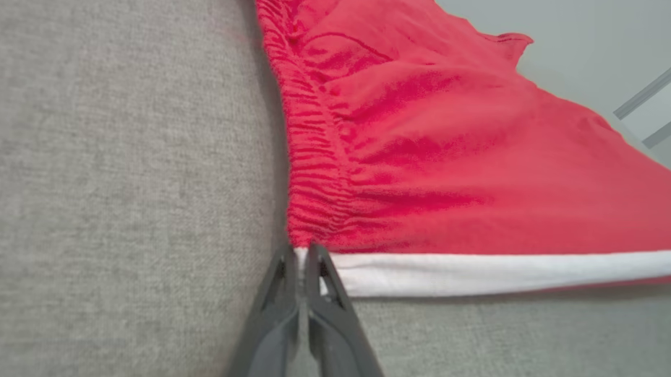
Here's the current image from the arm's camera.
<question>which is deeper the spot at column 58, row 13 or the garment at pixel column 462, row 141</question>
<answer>the garment at pixel column 462, row 141</answer>
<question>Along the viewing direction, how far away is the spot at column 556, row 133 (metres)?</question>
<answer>roughly 0.227m</answer>
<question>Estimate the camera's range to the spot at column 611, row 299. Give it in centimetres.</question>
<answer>roughly 18.6cm</answer>
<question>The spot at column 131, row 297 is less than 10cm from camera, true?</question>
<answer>yep</answer>
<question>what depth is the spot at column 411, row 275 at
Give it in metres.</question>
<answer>roughly 0.120m</answer>
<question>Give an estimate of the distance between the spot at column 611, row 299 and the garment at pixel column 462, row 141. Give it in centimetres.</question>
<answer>roughly 11.6cm</answer>
